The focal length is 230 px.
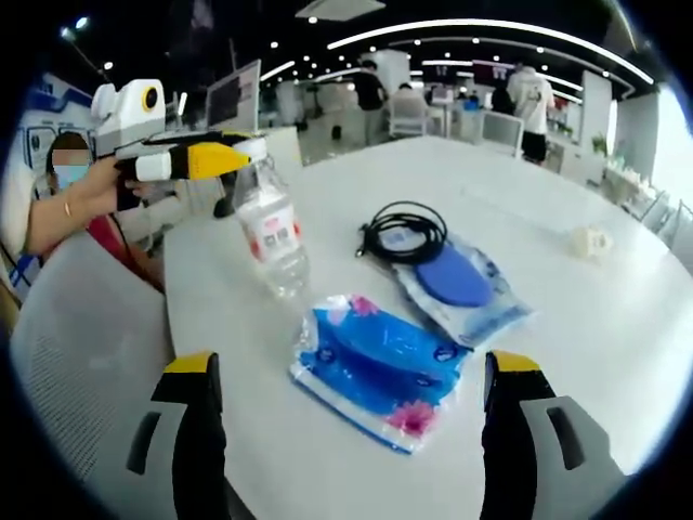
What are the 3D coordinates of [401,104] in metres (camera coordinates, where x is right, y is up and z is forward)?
(0.658, 1.997, 2.503)

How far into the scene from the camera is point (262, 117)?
160.50 inches

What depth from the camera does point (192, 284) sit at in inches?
11.39

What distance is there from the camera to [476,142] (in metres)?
1.87

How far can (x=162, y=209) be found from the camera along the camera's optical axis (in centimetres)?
113.1

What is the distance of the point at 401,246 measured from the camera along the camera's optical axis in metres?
0.30

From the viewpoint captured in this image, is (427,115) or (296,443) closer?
(296,443)

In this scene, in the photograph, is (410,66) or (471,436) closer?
(471,436)

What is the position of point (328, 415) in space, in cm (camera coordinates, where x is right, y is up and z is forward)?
(-1.8, -13.0, 15.3)

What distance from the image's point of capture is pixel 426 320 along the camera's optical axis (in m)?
0.22

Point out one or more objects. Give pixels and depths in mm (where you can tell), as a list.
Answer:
- cable [405, 230]
- bottle [269, 233]: 202 mm
- blue packet [379, 368]: 157 mm

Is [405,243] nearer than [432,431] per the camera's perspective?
No

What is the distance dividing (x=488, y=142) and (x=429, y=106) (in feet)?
4.14

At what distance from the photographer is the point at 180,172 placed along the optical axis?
0.13m

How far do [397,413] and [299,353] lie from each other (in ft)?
0.31

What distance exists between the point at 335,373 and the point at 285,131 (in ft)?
6.75

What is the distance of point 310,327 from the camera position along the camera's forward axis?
19.0cm

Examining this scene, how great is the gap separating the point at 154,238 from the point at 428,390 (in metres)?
1.59
